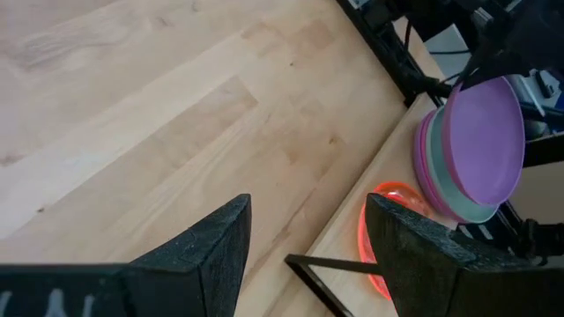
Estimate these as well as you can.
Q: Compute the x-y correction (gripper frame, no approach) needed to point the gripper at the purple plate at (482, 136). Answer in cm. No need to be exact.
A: Right by 29 centimetres and down by 6 centimetres
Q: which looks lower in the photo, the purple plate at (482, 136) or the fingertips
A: The fingertips
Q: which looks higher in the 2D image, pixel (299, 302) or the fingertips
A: The fingertips
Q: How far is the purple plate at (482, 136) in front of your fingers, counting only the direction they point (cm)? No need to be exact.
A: 32 centimetres
